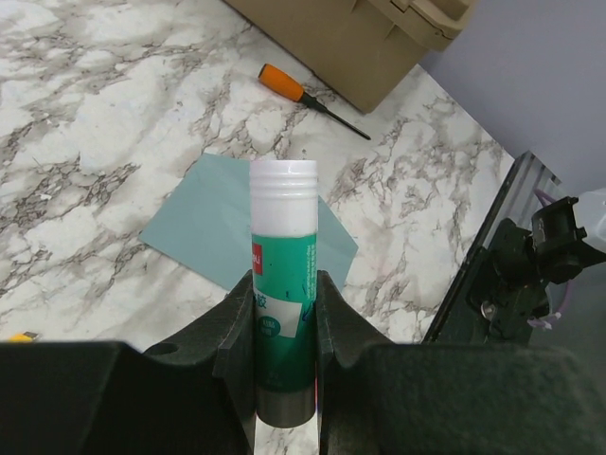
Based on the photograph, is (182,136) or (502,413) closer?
(502,413)

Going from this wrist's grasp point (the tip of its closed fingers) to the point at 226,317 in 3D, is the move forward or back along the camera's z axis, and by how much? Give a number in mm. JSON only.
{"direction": "back", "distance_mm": 54}

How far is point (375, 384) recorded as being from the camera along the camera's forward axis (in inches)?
1.24

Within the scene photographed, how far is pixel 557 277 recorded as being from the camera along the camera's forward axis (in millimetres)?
467

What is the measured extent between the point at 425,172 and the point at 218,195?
13.50 inches

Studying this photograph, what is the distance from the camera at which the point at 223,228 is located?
409mm

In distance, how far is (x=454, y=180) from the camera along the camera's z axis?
2.024ft

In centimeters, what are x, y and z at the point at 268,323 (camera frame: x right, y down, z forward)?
(-0.9, 2.2, 9.1)

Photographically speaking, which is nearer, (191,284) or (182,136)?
(191,284)

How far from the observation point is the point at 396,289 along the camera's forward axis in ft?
1.562

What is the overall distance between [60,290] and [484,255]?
543 mm

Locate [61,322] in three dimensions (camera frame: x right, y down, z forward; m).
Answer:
(-0.210, 0.078, 0.314)

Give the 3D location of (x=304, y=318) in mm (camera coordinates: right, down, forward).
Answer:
(0, 22, 94)

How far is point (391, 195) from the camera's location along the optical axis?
0.540 meters

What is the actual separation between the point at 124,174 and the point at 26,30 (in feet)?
0.668

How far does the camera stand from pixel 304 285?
0.107 metres

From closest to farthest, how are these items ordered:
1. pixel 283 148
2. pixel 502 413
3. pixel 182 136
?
pixel 502 413
pixel 182 136
pixel 283 148

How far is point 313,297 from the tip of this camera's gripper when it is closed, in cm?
3.9

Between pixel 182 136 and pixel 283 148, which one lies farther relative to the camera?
pixel 283 148

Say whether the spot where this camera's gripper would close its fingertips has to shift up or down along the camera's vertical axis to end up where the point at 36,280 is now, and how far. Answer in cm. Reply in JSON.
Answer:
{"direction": "down", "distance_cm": 2.3}

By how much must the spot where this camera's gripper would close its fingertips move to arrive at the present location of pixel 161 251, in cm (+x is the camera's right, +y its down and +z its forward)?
(-13.9, 0.1, 22.3)

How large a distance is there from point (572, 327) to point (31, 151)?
76.1 cm

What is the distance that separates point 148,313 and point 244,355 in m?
0.315

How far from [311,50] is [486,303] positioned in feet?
1.442

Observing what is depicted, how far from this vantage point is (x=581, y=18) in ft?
1.865

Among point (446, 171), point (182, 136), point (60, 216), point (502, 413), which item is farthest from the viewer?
point (446, 171)

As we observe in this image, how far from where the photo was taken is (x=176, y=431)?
37 millimetres
